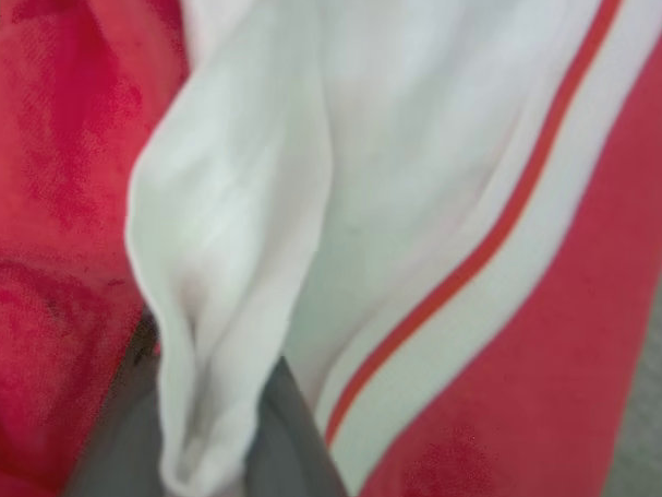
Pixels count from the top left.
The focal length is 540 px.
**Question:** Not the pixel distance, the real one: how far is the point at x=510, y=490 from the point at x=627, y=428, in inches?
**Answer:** Roughly 1.1 in.

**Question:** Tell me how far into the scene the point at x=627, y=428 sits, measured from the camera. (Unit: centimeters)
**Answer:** Roughly 12.3 cm.

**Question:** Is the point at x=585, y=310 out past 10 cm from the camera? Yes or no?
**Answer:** Yes.

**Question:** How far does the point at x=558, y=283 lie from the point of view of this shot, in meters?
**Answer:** Roughly 0.122 m.

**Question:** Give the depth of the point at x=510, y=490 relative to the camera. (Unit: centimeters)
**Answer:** Roughly 11.7 cm.

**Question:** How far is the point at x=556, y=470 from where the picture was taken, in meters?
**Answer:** Roughly 0.119 m.

